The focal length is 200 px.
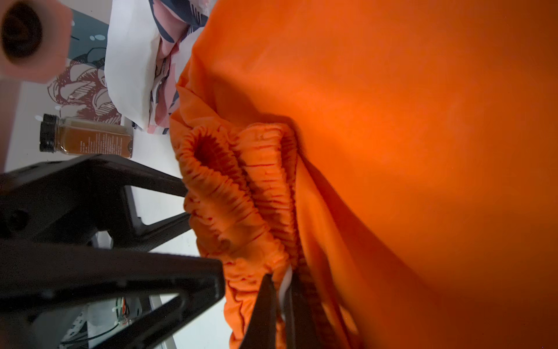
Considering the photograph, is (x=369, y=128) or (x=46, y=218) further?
(x=46, y=218)

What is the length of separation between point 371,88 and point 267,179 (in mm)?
51

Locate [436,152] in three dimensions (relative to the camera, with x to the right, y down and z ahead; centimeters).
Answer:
(4.4, -0.5, 5.5)

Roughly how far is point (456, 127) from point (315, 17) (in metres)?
0.06

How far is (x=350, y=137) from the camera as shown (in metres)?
0.07

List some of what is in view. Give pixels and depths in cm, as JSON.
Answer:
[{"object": "elastic waistband", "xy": [241, 194], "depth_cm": 8.9}]

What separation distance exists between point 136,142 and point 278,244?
35.8 cm

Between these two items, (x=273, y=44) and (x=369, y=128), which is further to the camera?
(x=273, y=44)

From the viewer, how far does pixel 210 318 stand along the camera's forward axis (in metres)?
0.16

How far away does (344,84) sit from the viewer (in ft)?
0.23

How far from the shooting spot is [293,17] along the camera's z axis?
0.284 feet

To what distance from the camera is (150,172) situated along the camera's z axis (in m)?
0.12

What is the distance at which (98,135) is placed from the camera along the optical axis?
32.1 cm

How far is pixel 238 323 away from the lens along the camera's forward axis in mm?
89

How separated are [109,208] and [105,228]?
16 mm

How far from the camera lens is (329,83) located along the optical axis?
0.07 meters

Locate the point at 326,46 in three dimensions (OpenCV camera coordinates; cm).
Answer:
(1.8, -4.6, 7.6)

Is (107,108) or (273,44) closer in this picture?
(273,44)
